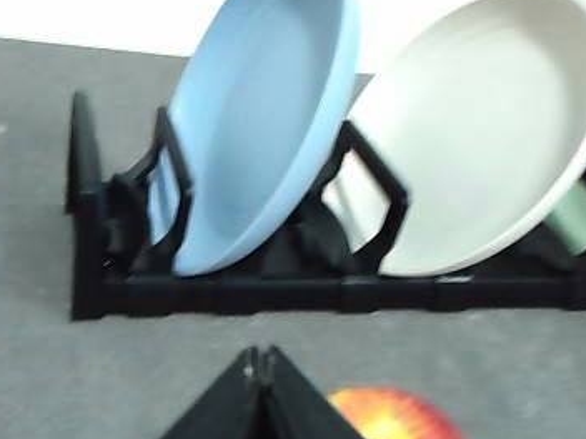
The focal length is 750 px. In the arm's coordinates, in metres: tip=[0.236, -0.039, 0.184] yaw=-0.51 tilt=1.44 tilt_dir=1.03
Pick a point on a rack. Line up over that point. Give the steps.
Rack: pixel (305, 268)
Spot straight below the gripper: below the image
Gap right in the image: about 0.057 m
Gap up in the image: about 0.303 m
Image right, in the arm's axes = (cos(yaw), sin(yaw)) = (cos(-0.51), sin(-0.51)) = (0.873, -0.488)
Image up, in the arm's axes = (-sin(yaw), cos(yaw)) = (0.488, 0.873)
Move = gap right * image right + gap up * image up = 0.057 * (0.873, -0.488) + 0.303 * (0.488, 0.873) = (0.198, 0.237) m
Target = tip + move = (0.236, -0.039) + (0.198, 0.237) = (0.434, 0.198) m
Distance to move = sqrt(0.198^2 + 0.237^2) = 0.309 m
Lined up before the move (within 0.02 m)? 0.309 >= 0.02, so no
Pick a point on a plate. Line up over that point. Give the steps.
Plate: pixel (260, 100)
Spot straight below the gripper: below the image
Gap right in the image: about 0.012 m
Gap up in the image: about 0.335 m
Image right, in the arm's axes = (cos(yaw), sin(yaw)) = (cos(-0.51), sin(-0.51)) = (0.873, -0.488)
Image up, in the arm's axes = (-sin(yaw), cos(yaw)) = (0.488, 0.873)
Move = gap right * image right + gap up * image up = 0.012 * (0.873, -0.488) + 0.335 * (0.488, 0.873) = (0.174, 0.287) m
Target = tip + move = (0.236, -0.039) + (0.174, 0.287) = (0.410, 0.248) m
Distance to move = sqrt(0.174^2 + 0.287^2) = 0.336 m
Lined up before the move (within 0.02 m)? 0.336 >= 0.02, so no
